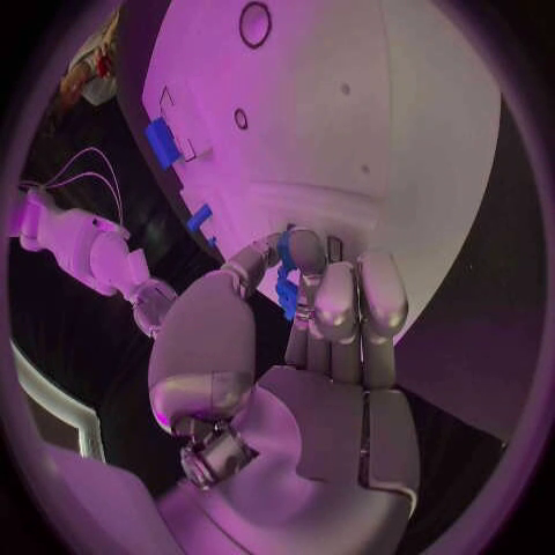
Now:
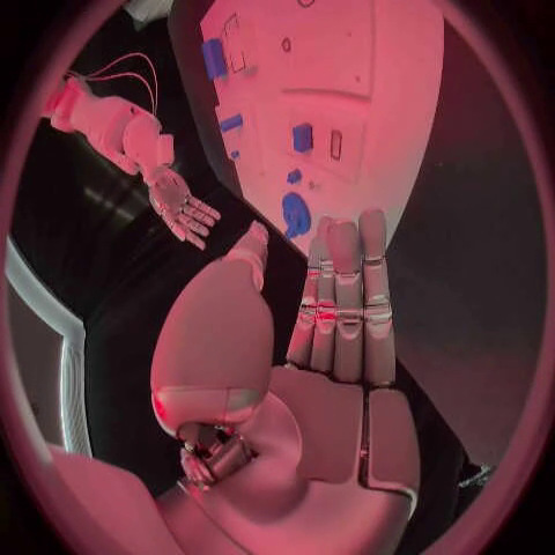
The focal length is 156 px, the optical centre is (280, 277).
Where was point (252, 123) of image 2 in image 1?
[223, 213]
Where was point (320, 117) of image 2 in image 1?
[310, 218]
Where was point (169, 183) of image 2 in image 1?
[152, 294]
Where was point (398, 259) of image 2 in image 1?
[414, 342]
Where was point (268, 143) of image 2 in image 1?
[247, 236]
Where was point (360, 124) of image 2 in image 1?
[368, 230]
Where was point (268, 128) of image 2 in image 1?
[243, 221]
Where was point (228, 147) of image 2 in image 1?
[204, 232]
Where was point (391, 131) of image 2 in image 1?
[412, 238]
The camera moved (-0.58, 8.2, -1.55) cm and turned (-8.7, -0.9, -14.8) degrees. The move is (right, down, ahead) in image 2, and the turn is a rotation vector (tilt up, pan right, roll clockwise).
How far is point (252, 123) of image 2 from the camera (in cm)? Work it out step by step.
Same point in image 1: (223, 213)
Lens distortion: too large to triangulate
Depth by eye ≈ 20.0 cm
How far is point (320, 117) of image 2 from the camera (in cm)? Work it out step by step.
Same point in image 1: (310, 218)
Lens distortion: too large to triangulate
Depth by eye ≈ 12.0 cm
